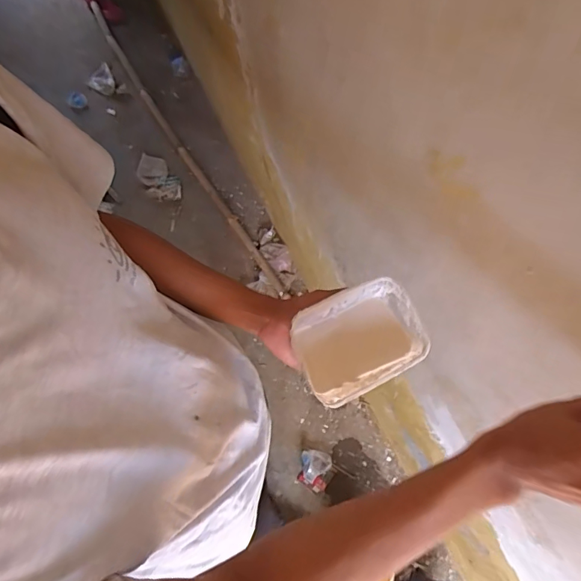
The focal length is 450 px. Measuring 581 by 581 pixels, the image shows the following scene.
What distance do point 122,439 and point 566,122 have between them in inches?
15.32

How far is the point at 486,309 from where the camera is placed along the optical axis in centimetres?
53.5

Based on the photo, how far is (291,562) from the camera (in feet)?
1.18

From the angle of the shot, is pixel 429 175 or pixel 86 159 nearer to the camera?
pixel 86 159

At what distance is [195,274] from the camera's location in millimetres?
562

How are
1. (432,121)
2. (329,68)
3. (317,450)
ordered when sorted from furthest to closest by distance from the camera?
(317,450), (329,68), (432,121)

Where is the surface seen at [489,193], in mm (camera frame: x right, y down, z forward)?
(199, -96, 446)

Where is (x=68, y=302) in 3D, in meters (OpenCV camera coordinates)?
(-0.131, 0.007, 0.265)

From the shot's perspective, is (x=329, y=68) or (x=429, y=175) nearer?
(x=429, y=175)

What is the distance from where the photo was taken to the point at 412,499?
0.37m

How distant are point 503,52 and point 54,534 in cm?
45.0

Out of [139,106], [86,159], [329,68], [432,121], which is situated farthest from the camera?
[139,106]

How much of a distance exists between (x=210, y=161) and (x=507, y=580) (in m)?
1.65

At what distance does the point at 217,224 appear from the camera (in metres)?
1.73

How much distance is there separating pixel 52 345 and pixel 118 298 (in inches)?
3.13

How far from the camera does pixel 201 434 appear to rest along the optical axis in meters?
0.44

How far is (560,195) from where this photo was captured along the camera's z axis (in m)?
0.37

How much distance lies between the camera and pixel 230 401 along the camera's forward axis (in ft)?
1.65

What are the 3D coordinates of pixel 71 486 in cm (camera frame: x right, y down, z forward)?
(-12.1, 10.9, 24.9)

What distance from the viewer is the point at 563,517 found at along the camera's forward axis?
22.95 inches

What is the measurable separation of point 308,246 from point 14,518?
4.250 feet

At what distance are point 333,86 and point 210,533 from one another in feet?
2.03
